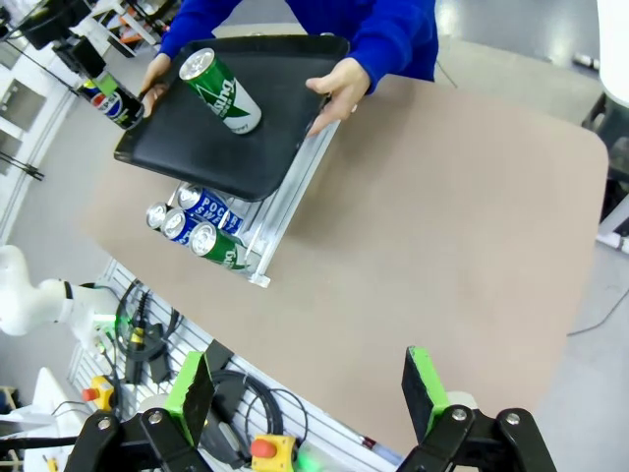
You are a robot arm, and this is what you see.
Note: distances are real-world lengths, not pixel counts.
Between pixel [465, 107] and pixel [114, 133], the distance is 2.89 m.
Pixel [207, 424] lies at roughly 0.68 m from the camera.
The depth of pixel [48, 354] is 2.21 m.
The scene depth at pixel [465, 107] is 0.56 m.
